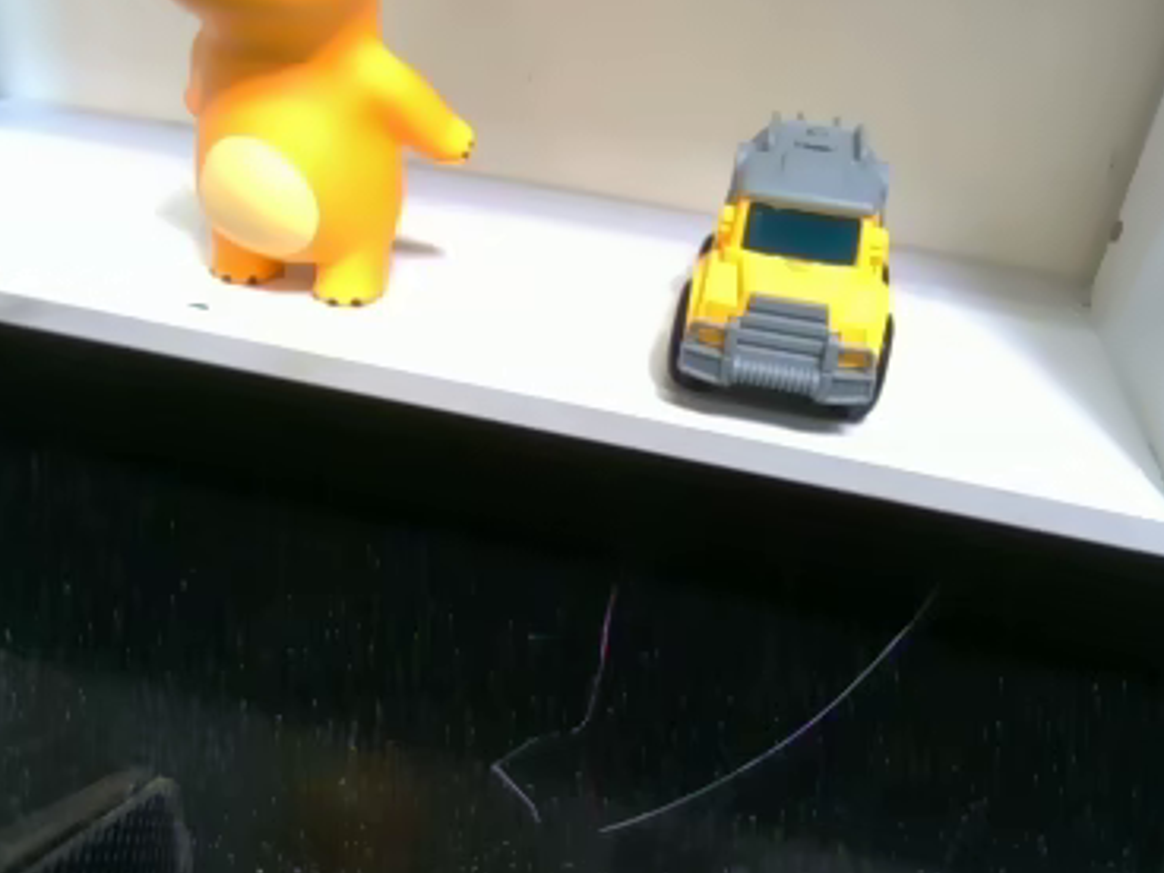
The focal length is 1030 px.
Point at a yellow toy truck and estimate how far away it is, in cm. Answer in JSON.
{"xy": [786, 324], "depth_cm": 28.3}
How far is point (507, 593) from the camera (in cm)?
37.8
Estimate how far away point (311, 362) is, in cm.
31.6
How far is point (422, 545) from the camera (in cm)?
39.4
